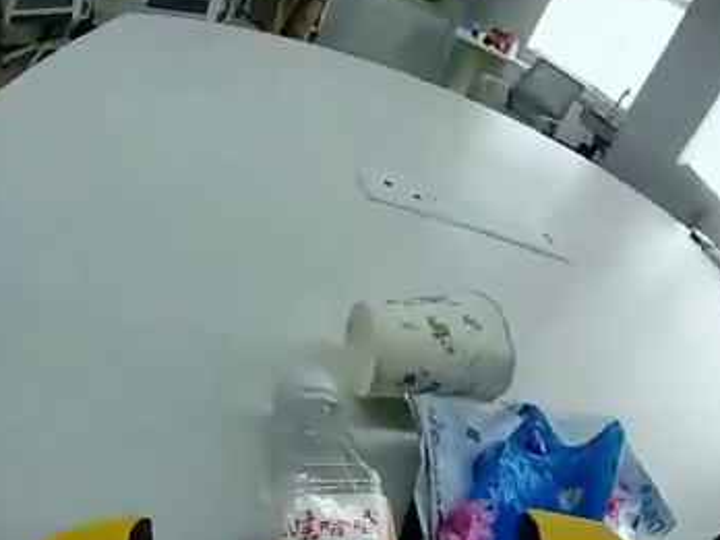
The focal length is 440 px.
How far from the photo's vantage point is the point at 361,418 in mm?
236

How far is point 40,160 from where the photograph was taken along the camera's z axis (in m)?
0.295

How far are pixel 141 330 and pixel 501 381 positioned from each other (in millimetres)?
204

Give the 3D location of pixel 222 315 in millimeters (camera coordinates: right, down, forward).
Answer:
(-83, 26, 254)

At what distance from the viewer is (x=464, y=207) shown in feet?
1.604

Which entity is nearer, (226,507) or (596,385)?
(226,507)

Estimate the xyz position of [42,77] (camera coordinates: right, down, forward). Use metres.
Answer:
(-0.392, -0.264, 0.408)

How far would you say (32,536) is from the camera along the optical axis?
0.396 feet

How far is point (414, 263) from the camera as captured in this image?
0.368 m

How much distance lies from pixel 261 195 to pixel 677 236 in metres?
1.242

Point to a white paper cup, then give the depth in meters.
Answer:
[435, 346], 0.220 meters

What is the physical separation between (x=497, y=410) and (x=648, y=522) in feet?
0.474

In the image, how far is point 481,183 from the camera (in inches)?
22.67

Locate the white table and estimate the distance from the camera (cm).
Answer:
(114, 230), 27.0 cm

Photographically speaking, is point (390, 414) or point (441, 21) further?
point (441, 21)

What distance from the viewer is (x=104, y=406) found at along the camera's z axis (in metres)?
0.182

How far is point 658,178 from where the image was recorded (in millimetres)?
1506

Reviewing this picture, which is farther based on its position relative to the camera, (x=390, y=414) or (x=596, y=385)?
(x=596, y=385)

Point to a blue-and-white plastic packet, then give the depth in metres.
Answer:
(528, 483), 0.190 metres

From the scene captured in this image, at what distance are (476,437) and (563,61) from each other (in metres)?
4.215
